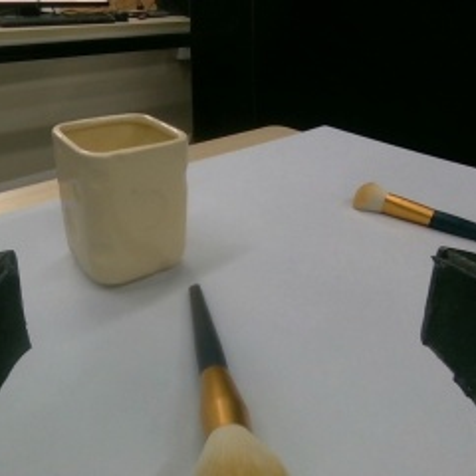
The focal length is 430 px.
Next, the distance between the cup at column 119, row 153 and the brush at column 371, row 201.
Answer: 0.286 meters
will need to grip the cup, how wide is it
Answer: 0.094 meters
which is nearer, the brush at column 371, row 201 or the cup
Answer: the cup
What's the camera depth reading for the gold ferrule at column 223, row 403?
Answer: 0.212 meters
